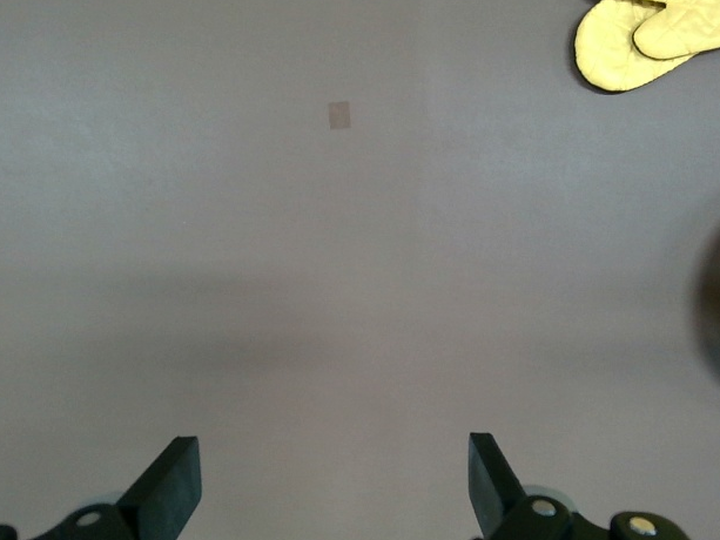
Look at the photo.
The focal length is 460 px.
In three-dimensional space, how far apart are the surface at <543, 279> and the surface at <60, 48>? Answer in a sentence.
Between the surface at <543, 279> and the surface at <60, 48>, the distance is 614 mm.
Estimate, in the real 3D scene, the distance from the surface at <601, 191> to the surface at <157, 47>. Answer in a sentence.
In the real scene, the surface at <601, 191> and the surface at <157, 47> are separated by 532 mm, point to point.
The surface at <601, 191> — depth? Answer in a sentence.
From where the picture was taken, the surface at <601, 191> is about 522 mm away.
the camera and the surface at <60, 48> more than 1000 mm apart? Reply YES or NO.
NO.
Tell me the distance from the viewpoint to the surface at <543, 279>. Answer in a sentence.
From the viewpoint of this photo, the surface at <543, 279> is 539 mm away.
